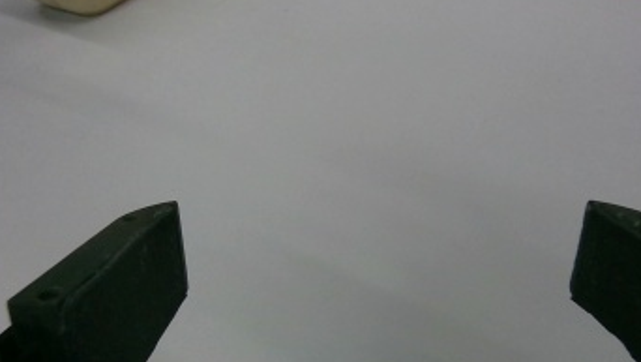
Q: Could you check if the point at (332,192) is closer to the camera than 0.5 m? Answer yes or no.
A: yes
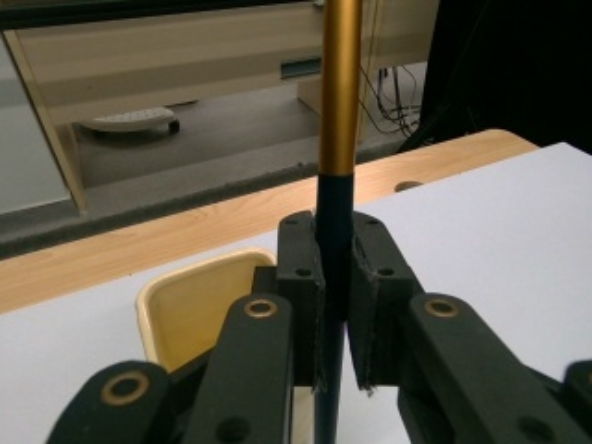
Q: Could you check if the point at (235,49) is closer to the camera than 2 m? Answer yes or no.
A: yes
